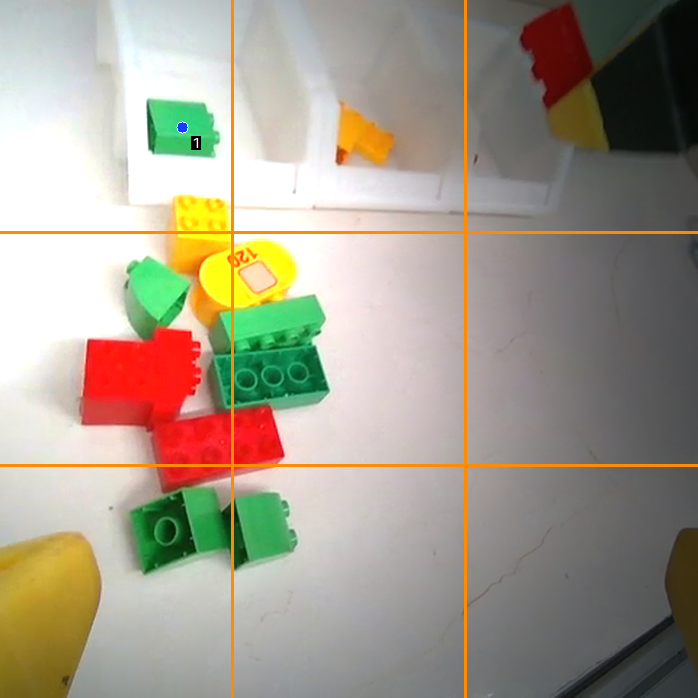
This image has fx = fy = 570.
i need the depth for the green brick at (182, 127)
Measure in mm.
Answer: about 370 mm
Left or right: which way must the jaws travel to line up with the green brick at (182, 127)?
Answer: left
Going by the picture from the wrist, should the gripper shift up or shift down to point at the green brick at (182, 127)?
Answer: up
